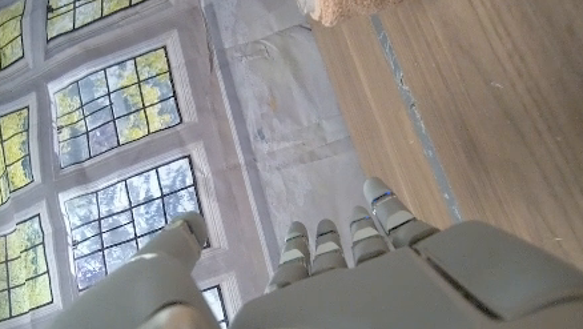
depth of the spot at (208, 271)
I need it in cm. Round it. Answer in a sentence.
It's about 50 cm away.
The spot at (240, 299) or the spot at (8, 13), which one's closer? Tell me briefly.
The spot at (240, 299).
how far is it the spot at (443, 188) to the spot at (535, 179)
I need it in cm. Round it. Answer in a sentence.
It's about 10 cm.
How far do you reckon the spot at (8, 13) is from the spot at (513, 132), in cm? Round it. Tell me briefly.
~103 cm
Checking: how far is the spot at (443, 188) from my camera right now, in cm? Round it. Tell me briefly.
Estimated at 26 cm.
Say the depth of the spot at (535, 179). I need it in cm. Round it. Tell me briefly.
16 cm from the camera.
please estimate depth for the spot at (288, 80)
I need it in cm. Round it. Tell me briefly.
About 59 cm from the camera.
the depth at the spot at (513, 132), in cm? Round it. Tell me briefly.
Roughly 17 cm from the viewpoint.
